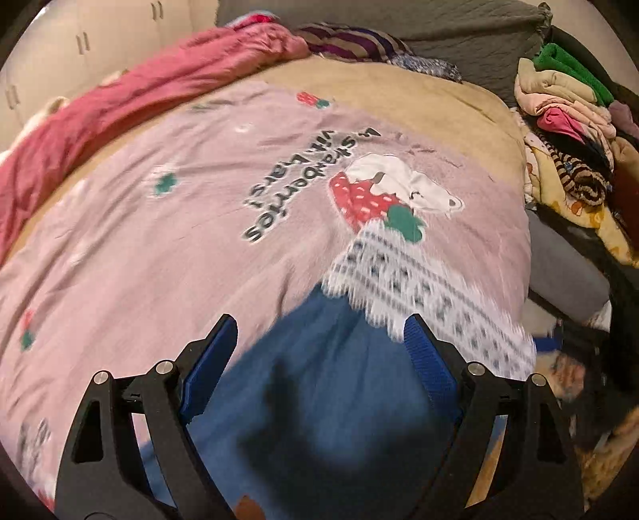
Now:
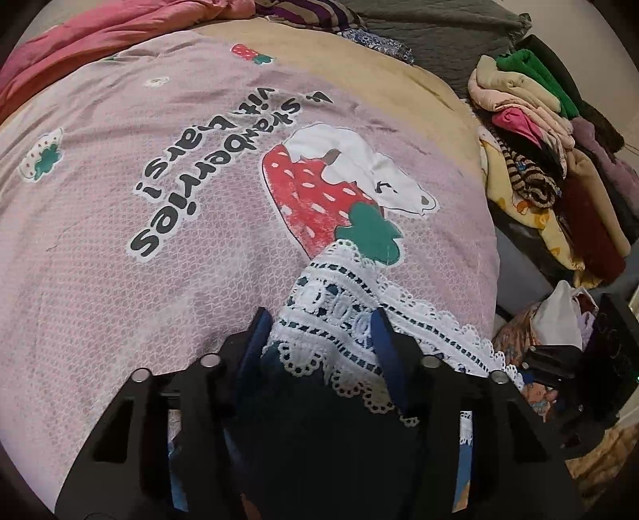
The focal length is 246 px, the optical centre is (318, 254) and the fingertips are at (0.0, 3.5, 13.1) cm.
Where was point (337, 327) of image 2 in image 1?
[365, 269]
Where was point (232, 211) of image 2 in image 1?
[310, 213]
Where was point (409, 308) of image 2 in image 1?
[425, 263]
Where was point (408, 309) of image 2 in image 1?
[425, 264]
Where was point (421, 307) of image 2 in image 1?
[435, 264]
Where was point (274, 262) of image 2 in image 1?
[337, 241]
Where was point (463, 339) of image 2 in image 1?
[467, 293]
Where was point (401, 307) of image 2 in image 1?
[420, 261]
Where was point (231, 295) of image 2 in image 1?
[309, 259]
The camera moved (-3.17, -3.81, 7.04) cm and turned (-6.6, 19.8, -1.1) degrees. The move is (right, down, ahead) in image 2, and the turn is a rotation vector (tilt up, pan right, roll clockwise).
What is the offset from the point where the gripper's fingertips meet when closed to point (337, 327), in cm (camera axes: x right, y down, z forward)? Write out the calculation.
In image 1: (365, 269)
Lens distortion: small
With the camera's turn undone = (365, 269) rotated by (6.6, -19.8, 1.1) degrees = (279, 240)
Disparity in y = 240 - 327 = -87 px
Pixels from centre = 240 - 254 = -14 px
Depth = (focal length · move down - pixels from centre · move ahead) / disparity = (246 · (-3.81) - (-14) · 7.04) / (-87) = (-937.26 - (-98.56)) / (-87) = -838.7 / (-87) = 9.6 cm
Right of the camera = (x - centre x) · depth / focal length = (337 - 318) · 9.6 / 246 = 0.7 cm
Down from the camera = (y - centre y) · depth / focal length = (327 - 254) · 9.6 / 246 = 2.8 cm
Offset = (right, down, depth) - fingertips = (0.7, 2.8, 9.6) - (0.0, 3.5, 13.1) = (0.7, -0.7, -3.5) cm
Would closing now pinch that exact spot? maybe
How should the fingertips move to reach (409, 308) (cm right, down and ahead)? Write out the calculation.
In image 1: (425, 263)
Lens distortion: small
With the camera's turn undone = (425, 263) rotated by (6.6, -19.8, 1.1) degrees = (334, 236)
Disparity in x = 334 - 409 = -75 px
Pixels from centre = 334 - 318 = 16 px
Depth = (focal length · move right - pixels from centre · move ahead) / disparity = (246 · (-3.17) - 16 · 7.04) / (-75) = (-779.82 - 112.64) / (-75) = -892.46 / (-75) = 11.9 cm
Right of the camera ≈ 4.7 cm
Down from the camera ≈ 2.8 cm
Offset = (right, down, depth) - fingertips = (4.7, 2.8, 11.9) - (0.0, 3.5, 13.1) = (4.7, -0.7, -1.2) cm
Would closing now pinch that exact spot? maybe
